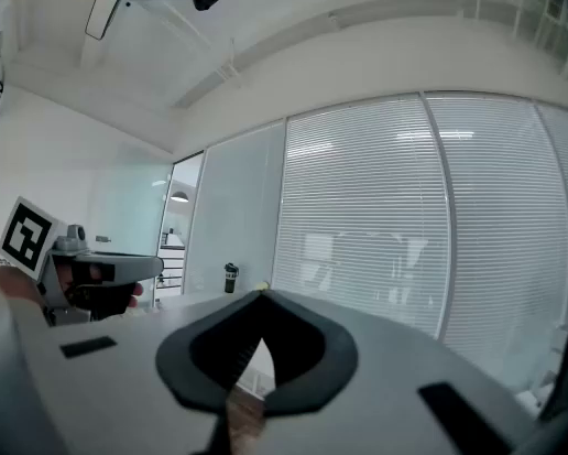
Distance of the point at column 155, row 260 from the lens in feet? 0.6ft.
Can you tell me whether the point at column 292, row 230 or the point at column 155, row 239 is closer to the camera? The point at column 292, row 230.
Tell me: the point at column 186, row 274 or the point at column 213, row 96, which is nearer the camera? The point at column 186, row 274.
